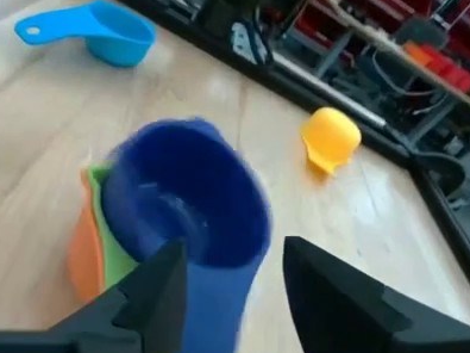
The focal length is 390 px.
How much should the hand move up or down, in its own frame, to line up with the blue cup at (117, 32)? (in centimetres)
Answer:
The gripper should go 6.4 centimetres up.
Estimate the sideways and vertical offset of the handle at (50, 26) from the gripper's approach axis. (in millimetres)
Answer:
You'd move 124 millimetres to the left and 67 millimetres up.
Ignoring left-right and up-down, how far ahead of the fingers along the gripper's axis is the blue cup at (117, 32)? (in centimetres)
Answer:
Roughly 29.0 centimetres.
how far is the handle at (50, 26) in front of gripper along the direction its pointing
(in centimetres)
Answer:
22.6 centimetres from the fingertips.
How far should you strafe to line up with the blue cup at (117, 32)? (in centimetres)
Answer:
About 8.5 centimetres to the left, I think.
